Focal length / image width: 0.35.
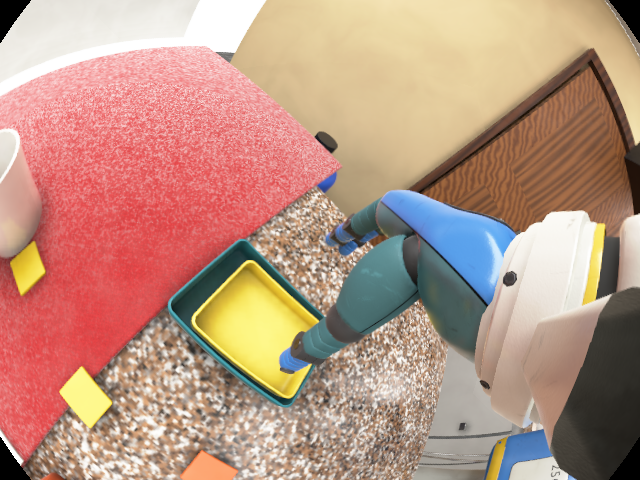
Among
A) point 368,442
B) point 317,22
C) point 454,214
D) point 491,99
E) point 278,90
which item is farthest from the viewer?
point 278,90

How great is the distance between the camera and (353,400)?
0.258 meters

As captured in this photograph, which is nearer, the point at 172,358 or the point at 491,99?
the point at 172,358

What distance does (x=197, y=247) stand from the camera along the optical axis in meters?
0.232

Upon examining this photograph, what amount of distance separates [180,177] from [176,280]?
14.1cm

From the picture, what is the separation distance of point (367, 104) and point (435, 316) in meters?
1.348

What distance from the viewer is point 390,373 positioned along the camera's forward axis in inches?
12.51

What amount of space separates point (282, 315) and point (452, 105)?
4.160 feet

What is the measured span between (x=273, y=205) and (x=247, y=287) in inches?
5.30

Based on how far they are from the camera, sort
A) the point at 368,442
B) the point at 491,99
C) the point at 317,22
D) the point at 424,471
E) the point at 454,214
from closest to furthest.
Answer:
the point at 454,214 → the point at 368,442 → the point at 424,471 → the point at 491,99 → the point at 317,22

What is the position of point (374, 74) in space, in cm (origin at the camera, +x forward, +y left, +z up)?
(99.9, -30.3, 92.0)

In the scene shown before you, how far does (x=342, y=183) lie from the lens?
1485mm

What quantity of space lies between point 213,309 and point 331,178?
0.957 meters

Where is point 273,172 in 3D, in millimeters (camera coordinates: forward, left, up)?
(364, 78, 113)

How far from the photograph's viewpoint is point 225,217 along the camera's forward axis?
10.71 inches

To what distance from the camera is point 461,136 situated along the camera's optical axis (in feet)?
3.178

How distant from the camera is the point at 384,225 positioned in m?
0.113

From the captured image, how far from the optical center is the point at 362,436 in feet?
0.762

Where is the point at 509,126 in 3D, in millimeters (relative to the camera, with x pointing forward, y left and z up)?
(790, -1003, 601)

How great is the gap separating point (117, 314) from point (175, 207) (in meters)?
0.142

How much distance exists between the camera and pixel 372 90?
1.059 m

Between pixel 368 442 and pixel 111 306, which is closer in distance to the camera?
pixel 111 306

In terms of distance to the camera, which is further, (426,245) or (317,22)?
(317,22)
